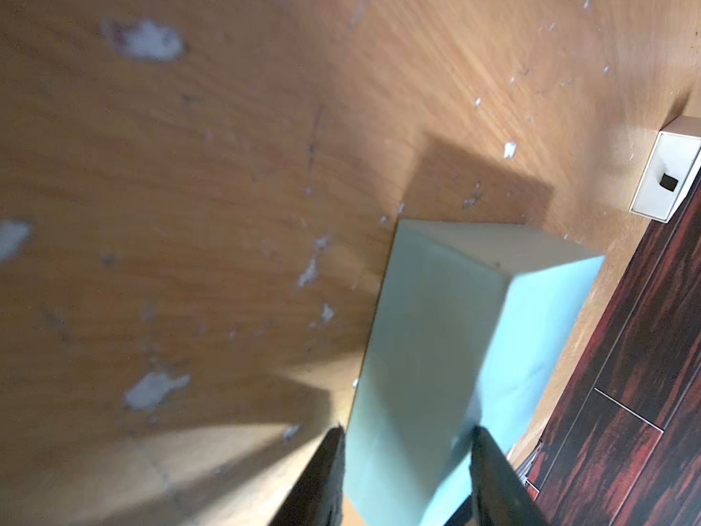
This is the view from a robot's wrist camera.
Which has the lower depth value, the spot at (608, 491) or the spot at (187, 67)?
spot at (187, 67)
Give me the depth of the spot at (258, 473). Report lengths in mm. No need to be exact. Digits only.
92
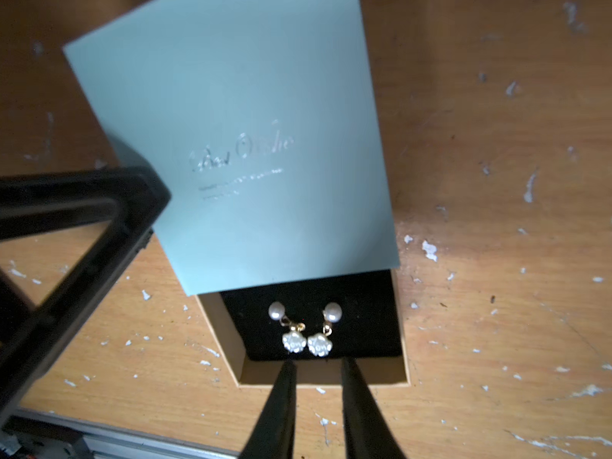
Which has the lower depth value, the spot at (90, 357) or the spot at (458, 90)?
spot at (458, 90)
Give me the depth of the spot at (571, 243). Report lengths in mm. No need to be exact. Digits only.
109
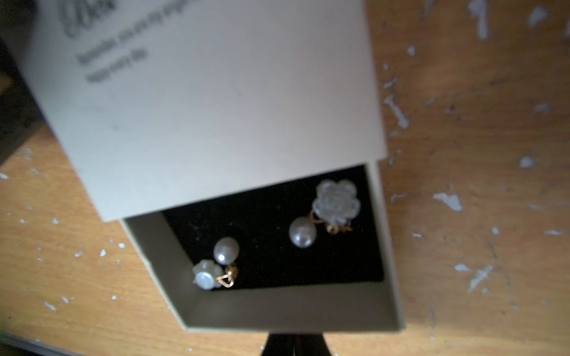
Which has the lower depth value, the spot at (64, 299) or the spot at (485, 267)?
spot at (485, 267)
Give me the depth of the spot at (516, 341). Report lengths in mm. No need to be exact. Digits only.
80
